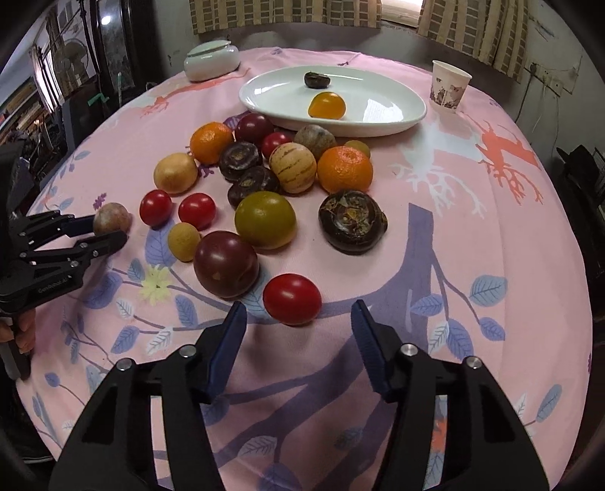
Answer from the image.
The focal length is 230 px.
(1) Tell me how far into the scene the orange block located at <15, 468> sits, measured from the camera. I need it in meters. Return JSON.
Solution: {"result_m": null}
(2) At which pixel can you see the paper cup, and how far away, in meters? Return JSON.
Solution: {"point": [450, 87], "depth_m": 0.248}
